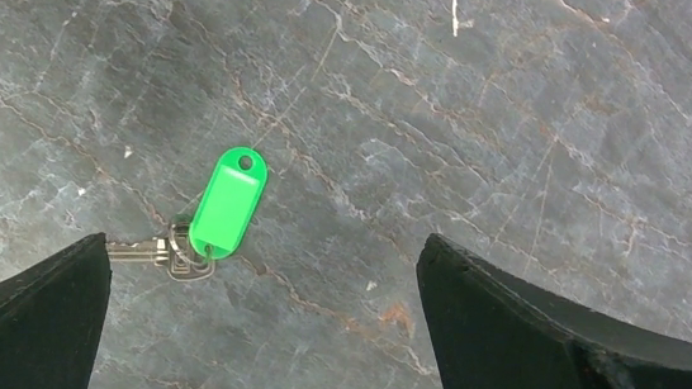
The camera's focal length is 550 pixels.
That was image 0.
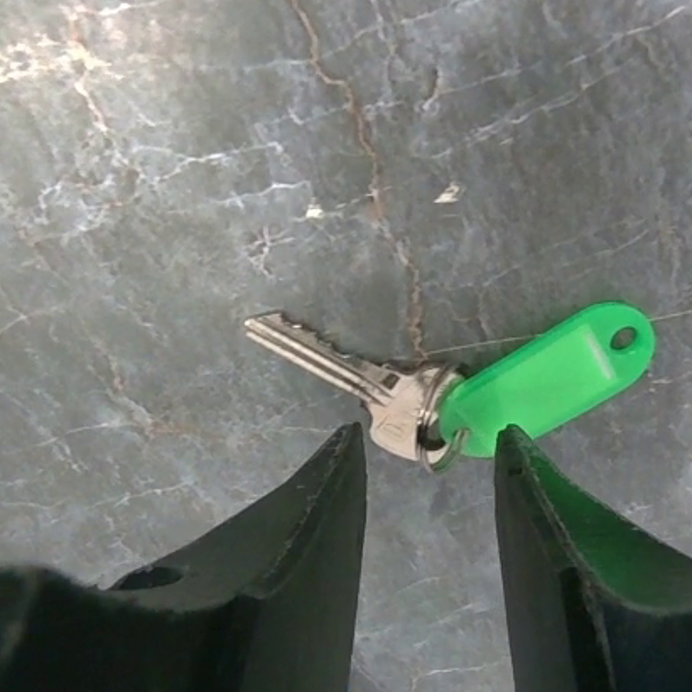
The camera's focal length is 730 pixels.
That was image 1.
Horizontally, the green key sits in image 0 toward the left.
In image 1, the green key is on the right.
